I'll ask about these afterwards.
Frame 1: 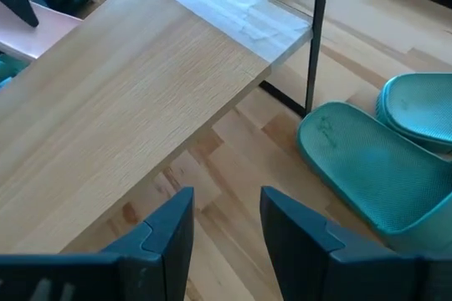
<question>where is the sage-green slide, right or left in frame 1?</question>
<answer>right</answer>
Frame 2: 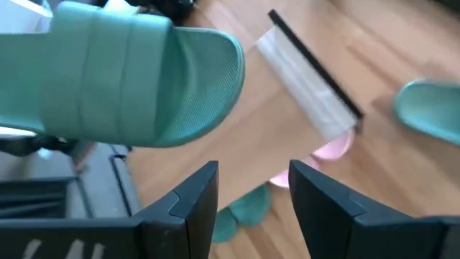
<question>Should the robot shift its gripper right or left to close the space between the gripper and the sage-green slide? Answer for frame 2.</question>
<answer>right</answer>
